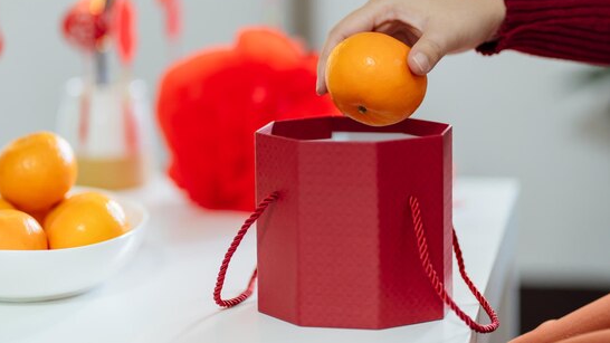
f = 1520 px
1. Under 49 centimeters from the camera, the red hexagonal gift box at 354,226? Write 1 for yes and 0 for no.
0
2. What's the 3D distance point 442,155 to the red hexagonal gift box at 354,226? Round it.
~8 centimeters.
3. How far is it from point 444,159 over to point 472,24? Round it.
~17 centimeters.
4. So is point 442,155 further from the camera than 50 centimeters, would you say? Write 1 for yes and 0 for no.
1
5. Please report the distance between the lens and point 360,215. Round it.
~112 centimeters.
